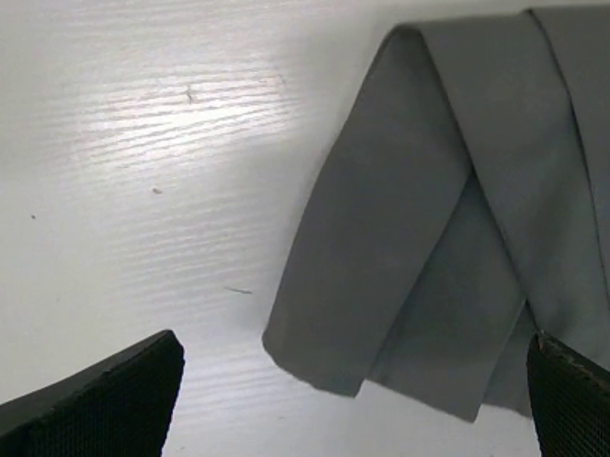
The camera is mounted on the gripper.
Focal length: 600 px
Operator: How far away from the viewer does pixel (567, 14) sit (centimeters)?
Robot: That's 24.5 cm.
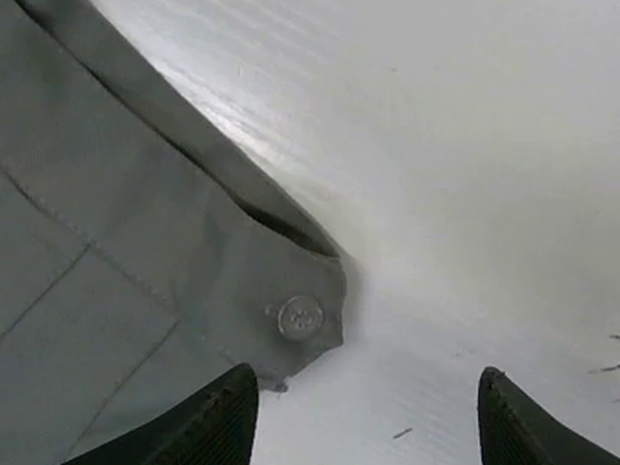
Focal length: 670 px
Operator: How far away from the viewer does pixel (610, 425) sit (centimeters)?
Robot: That's 22.5 cm.
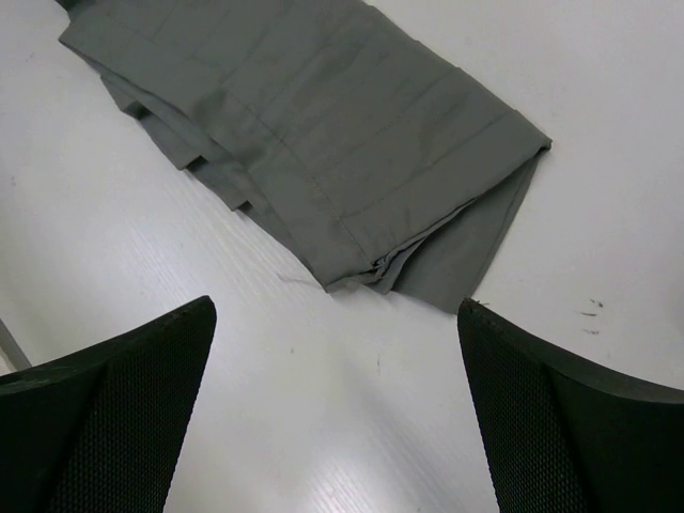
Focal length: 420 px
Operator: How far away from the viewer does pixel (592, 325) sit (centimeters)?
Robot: That's 32.6 cm.
